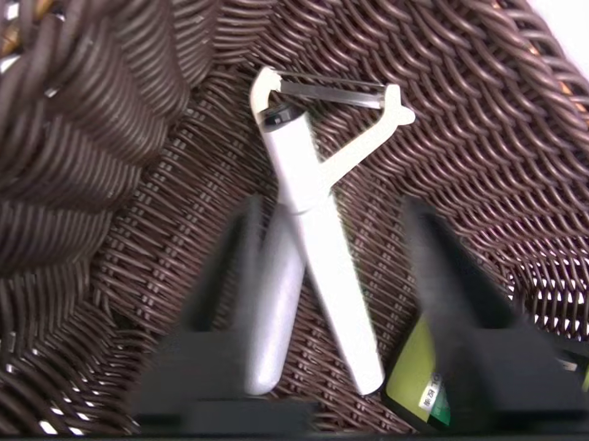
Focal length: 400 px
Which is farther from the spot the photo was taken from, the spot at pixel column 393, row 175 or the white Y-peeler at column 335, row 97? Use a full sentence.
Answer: Given the spot at pixel column 393, row 175 and the white Y-peeler at column 335, row 97, the farther one from the lens is the spot at pixel column 393, row 175.
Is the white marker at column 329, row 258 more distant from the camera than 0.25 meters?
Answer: no
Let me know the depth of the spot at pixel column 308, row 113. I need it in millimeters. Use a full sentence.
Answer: The depth of the spot at pixel column 308, row 113 is 198 millimeters.
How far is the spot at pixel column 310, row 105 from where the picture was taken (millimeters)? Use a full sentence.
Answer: Along the camera's viewing axis, the spot at pixel column 310, row 105 is 191 millimeters out.
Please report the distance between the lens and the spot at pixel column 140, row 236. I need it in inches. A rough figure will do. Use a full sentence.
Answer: The z-distance from the camera to the spot at pixel column 140, row 236 is 7 inches.
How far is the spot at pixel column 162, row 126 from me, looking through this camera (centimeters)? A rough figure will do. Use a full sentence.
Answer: The depth of the spot at pixel column 162, row 126 is 16 centimeters.
